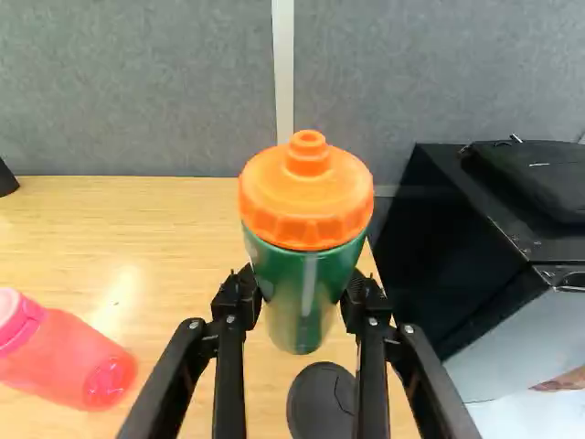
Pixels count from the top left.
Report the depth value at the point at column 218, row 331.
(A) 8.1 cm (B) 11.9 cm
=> B
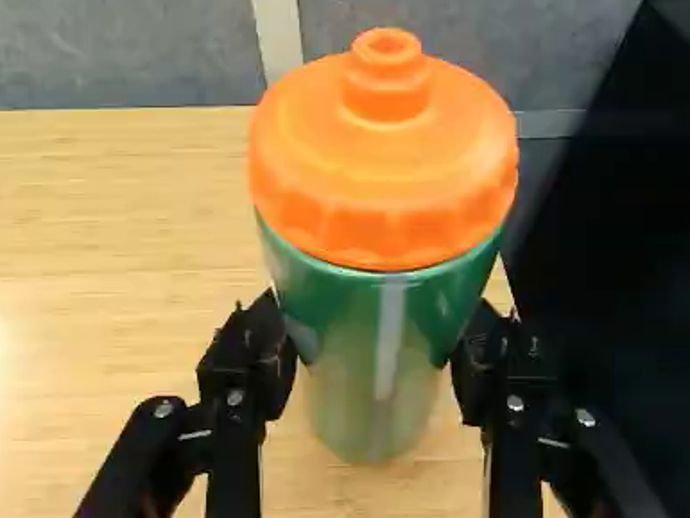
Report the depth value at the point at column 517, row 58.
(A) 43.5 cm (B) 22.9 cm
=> A
